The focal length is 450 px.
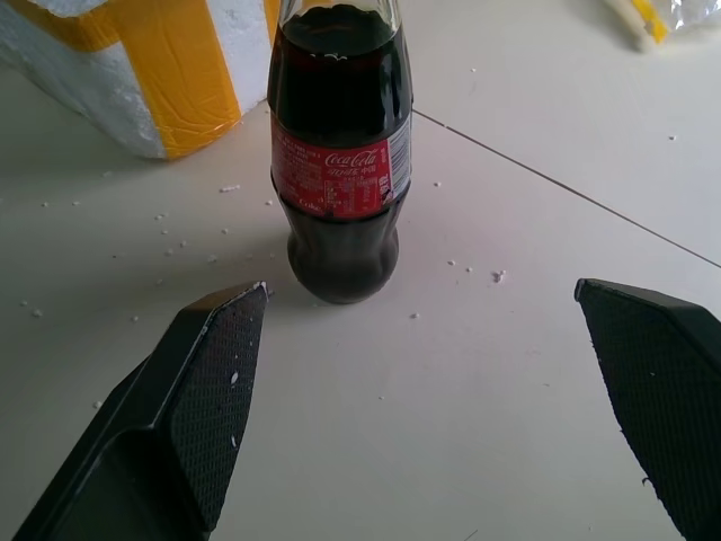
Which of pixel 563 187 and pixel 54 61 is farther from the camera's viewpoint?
pixel 563 187

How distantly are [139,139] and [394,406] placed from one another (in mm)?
196

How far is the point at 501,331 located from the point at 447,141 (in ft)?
0.435

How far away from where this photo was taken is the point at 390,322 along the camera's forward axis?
0.225 m

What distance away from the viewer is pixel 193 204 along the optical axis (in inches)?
10.18

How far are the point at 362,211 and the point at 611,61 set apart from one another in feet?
0.950

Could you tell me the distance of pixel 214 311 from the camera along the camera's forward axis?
0.253 ft

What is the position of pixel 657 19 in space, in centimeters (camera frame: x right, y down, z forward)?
(23.7, -19.9, 34.7)

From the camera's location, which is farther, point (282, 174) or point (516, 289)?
point (516, 289)

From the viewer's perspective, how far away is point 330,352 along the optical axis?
216mm

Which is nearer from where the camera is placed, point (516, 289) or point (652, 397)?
point (652, 397)

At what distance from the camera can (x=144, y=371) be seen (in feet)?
0.212

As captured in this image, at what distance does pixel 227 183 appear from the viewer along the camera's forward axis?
266 mm

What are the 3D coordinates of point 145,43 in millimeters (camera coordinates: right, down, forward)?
(-100, -108, 207)

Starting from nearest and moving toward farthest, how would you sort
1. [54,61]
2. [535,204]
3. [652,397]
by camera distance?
[652,397] → [54,61] → [535,204]

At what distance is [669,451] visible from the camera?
71 mm

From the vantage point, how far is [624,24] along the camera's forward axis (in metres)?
0.354

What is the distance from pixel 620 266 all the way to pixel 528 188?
68mm

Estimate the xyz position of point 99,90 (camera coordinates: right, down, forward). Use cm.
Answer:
(-12.5, -8.8, 21.4)

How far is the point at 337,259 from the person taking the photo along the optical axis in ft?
0.629

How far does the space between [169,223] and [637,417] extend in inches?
9.36

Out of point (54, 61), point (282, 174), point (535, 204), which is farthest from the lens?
point (535, 204)

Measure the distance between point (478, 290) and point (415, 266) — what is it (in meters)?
0.036
